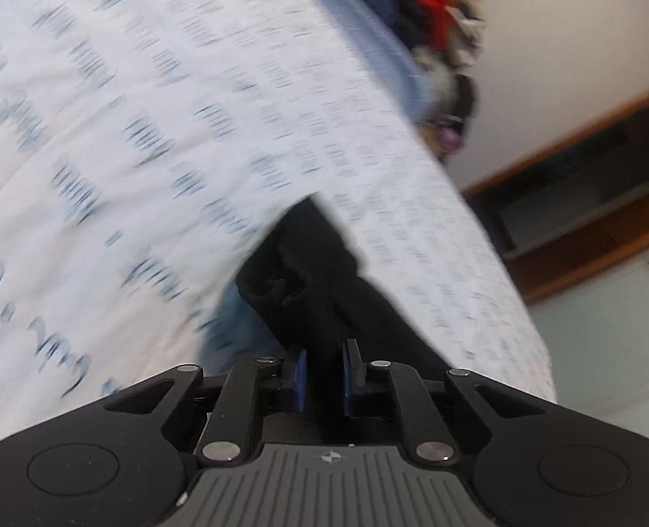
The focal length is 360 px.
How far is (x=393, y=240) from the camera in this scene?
0.407 metres

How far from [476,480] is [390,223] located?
378mm

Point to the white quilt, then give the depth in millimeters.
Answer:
(90, 104), 179 millimeters

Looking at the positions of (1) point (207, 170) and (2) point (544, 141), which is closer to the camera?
(1) point (207, 170)

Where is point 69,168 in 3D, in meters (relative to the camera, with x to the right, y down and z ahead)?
(-0.139, -0.051, 0.159)

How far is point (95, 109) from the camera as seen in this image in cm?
18.1

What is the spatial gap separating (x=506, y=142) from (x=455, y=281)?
2214 millimetres

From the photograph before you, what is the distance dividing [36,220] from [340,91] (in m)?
0.440

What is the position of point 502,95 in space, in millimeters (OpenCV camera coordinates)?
(1199, -1131, 2060)

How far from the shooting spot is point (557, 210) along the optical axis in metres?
3.355

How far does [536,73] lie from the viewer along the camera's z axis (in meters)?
1.888

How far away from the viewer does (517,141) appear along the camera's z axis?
7.218ft

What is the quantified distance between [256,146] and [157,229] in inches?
5.03

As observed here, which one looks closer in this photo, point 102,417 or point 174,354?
point 102,417

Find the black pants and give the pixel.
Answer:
(307, 275)

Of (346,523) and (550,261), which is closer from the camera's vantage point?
(346,523)

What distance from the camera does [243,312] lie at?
8.49 inches

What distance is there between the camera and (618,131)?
2733 mm

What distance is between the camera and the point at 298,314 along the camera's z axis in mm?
149
